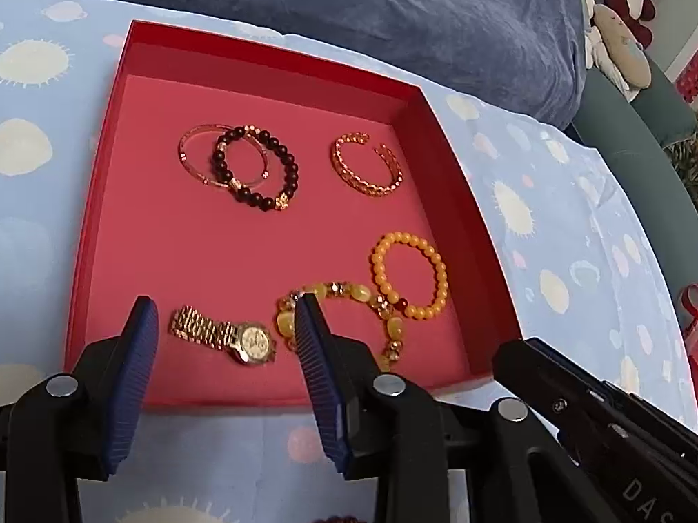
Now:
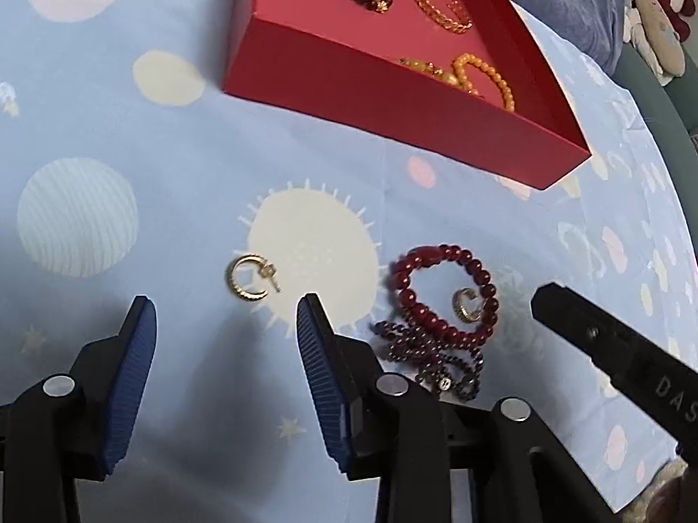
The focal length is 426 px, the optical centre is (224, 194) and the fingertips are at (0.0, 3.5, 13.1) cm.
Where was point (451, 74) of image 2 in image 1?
[365, 281]
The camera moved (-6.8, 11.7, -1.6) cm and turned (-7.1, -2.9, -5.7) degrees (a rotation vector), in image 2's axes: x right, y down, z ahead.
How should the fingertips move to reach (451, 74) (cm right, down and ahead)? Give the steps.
Same point in image 1: (365, 281)
Lens distortion: too large to triangulate
Estimated depth ≈ 27.5 cm
Right of the camera ≈ 16.9 cm
Down from the camera ≈ -9.0 cm
From the fingertips = (right, down, depth) - fingertips = (16.9, -9.0, 27.5) - (0.0, 3.5, 13.1) = (16.9, -12.5, 14.4) cm
Would closing now pinch that exact spot? no
